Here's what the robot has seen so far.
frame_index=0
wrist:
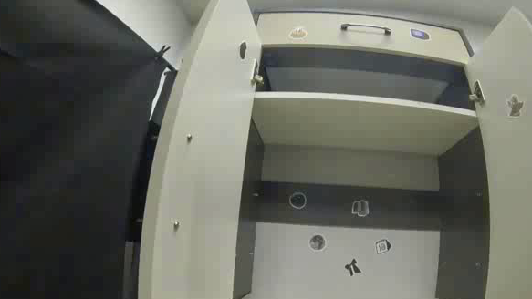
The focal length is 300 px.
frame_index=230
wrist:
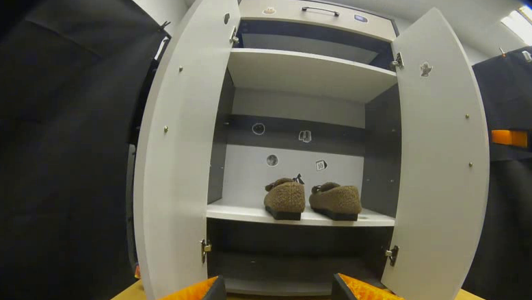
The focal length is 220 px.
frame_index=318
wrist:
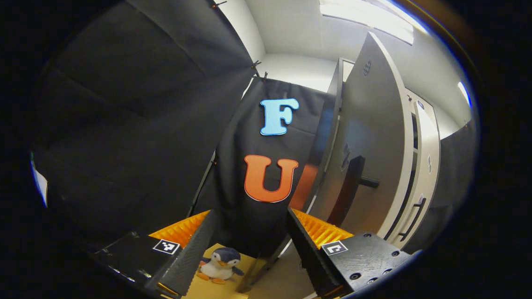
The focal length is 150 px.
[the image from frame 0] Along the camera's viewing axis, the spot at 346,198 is 72.7 centimetres out.
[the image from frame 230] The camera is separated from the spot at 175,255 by 28.4 centimetres.
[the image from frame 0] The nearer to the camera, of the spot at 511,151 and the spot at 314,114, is the spot at 511,151.
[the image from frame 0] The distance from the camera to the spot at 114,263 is 97.8 centimetres.
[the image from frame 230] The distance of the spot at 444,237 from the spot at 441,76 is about 37.8 centimetres.
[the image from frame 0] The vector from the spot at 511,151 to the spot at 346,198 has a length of 44.0 centimetres.
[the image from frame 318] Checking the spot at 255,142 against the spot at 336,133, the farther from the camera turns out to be the spot at 255,142.
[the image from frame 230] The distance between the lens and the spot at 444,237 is 27.4 centimetres.
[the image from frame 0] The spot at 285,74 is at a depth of 77.9 centimetres.
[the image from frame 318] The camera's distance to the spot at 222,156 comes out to 101.8 centimetres.
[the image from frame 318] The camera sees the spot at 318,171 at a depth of 38.2 centimetres.
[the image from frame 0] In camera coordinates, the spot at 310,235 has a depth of 70.1 centimetres.
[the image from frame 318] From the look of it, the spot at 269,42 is 201.4 centimetres from the camera.
